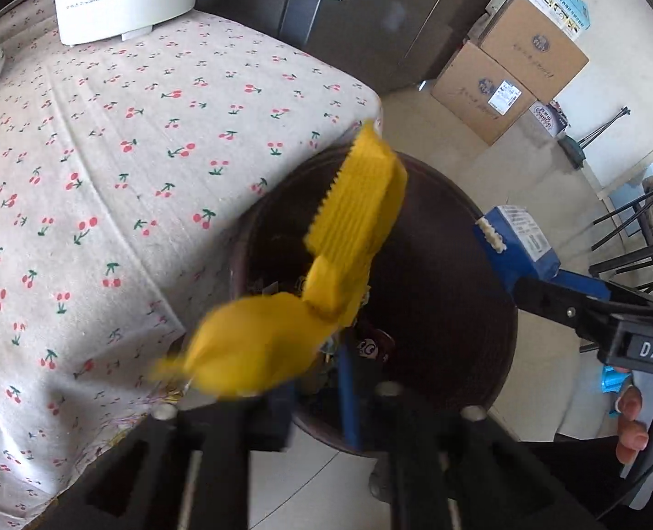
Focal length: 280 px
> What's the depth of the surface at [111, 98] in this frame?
151mm
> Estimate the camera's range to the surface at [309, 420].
144mm
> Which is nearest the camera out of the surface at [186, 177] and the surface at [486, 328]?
the surface at [186, 177]
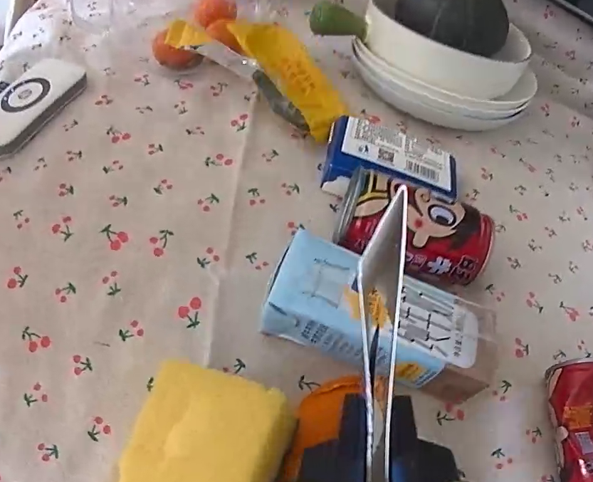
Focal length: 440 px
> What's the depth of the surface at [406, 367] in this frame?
200mm
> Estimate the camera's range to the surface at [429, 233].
228mm
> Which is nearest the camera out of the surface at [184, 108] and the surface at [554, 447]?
the surface at [554, 447]
